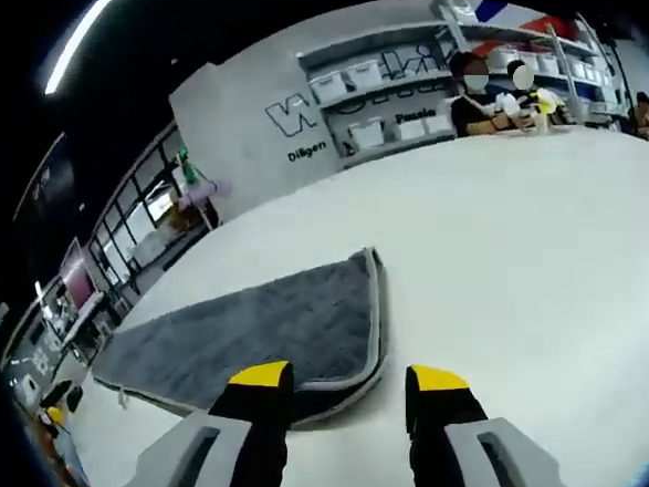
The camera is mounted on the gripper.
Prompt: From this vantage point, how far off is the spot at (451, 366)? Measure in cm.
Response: ~10.8 centimetres

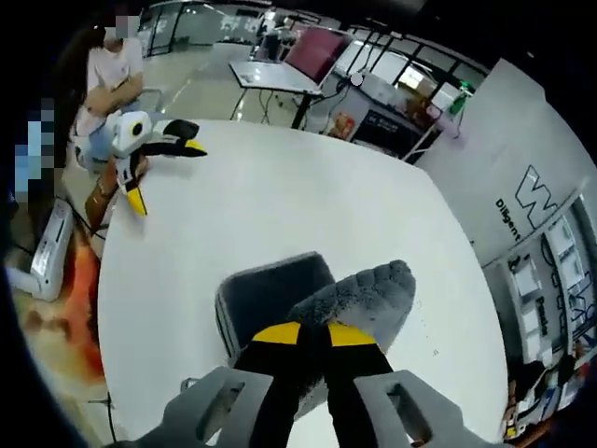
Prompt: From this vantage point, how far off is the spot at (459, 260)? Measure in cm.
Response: ~57.0 centimetres

